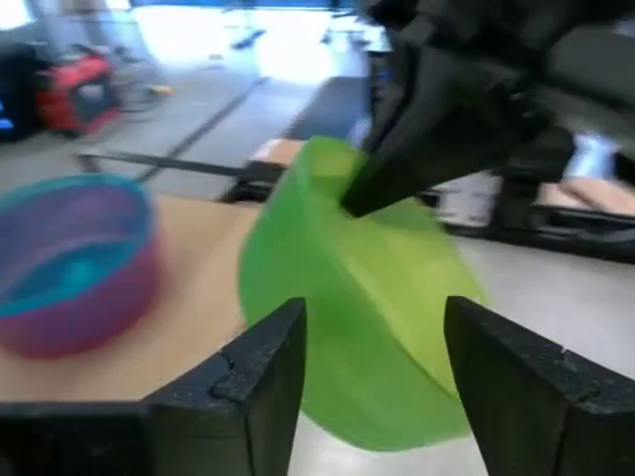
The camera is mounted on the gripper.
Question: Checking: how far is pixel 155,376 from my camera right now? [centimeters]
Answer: Roughly 22.5 cm from the viewpoint.

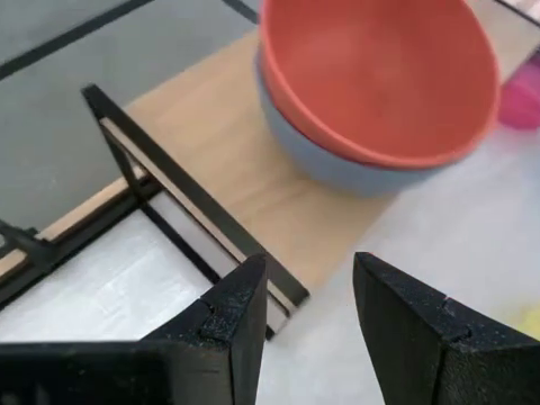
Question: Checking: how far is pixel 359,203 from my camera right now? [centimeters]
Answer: Roughly 27.7 cm from the viewpoint.

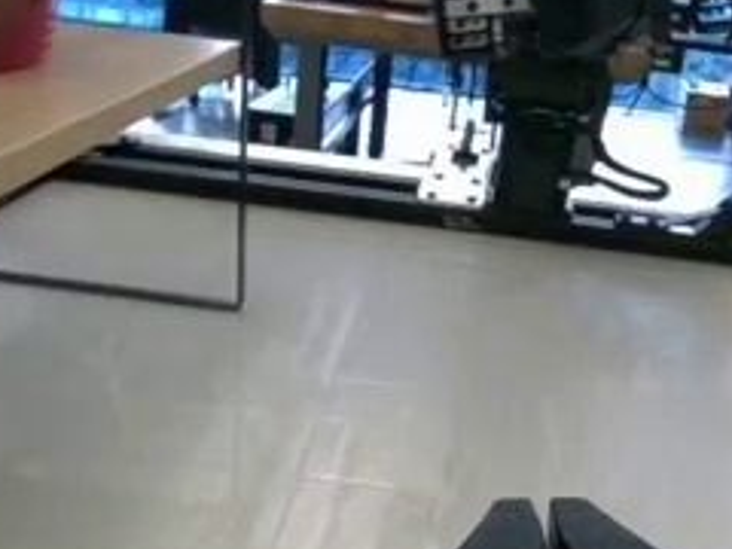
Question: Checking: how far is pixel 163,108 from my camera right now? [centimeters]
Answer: Roughly 45.1 cm from the viewpoint.

